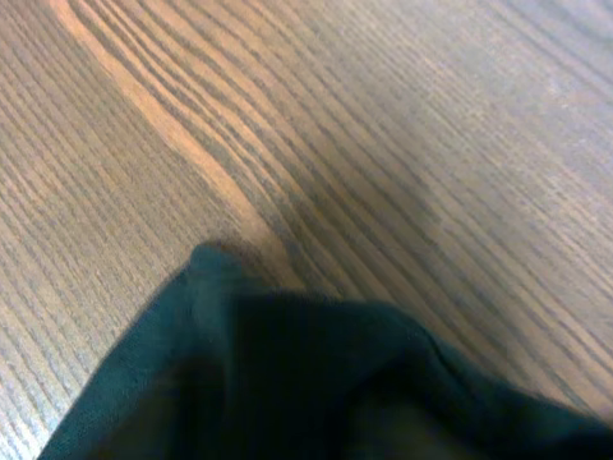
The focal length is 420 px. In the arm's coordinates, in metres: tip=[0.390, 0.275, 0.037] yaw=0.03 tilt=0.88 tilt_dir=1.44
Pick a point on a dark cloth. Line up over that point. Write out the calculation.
Dark cloth: pixel (252, 372)
Where the gripper would land: (238, 385)
Offset right in the picture ≈ 0.004 m
Offset up in the picture ≈ 0.005 m
Picture right, in the arm's axes = (cos(yaw), sin(yaw)) = (cos(0.03), sin(0.03)) = (1.000, 0.030)
Picture up, in the arm's axes = (-sin(yaw), cos(yaw)) = (-0.030, 1.000)
Move = offset right × picture right + offset up × picture up = 0.004 × (1.000, 0.030) + 0.005 × (-0.030, 1.000) = (0.004, 0.005) m
Goal = tip + move = (0.390, 0.275) + (0.004, 0.005) = (0.394, 0.280) m
Distance to move = √(0.004² + 0.005²) = 0.006 m
Lined up already (within 0.02 m)? 0.006 < 0.02, so yes
